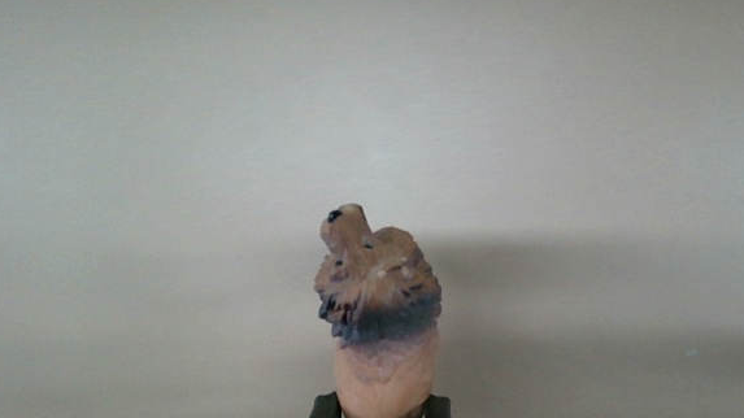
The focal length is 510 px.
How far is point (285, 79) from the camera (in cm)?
29.4
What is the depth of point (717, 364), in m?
0.303
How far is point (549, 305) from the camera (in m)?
0.302
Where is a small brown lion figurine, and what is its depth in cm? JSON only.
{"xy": [375, 283], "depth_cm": 12.3}
